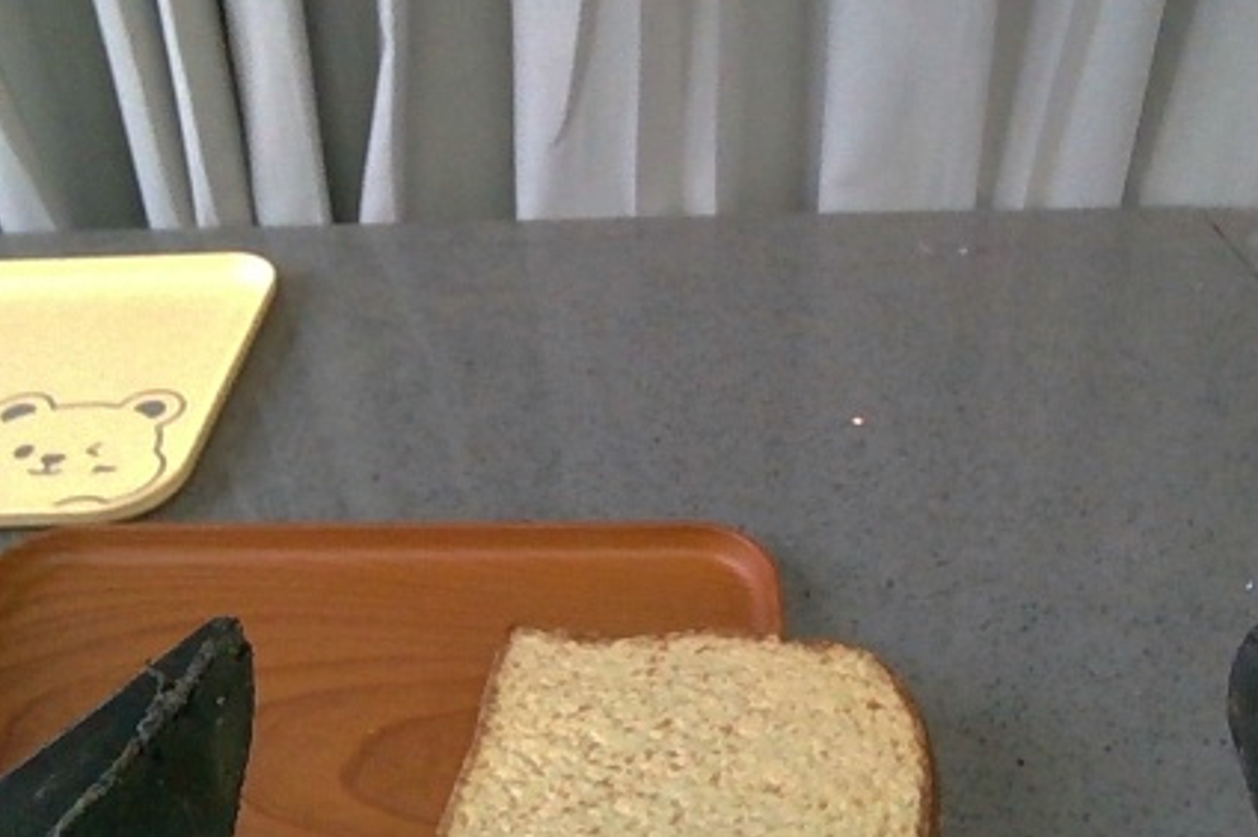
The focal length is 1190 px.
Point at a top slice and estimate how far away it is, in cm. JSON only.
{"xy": [680, 805], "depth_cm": 34.1}
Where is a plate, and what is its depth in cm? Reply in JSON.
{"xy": [378, 621], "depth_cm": 43.7}
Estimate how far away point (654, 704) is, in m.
0.374
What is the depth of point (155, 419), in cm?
54.7
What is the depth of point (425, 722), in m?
0.399
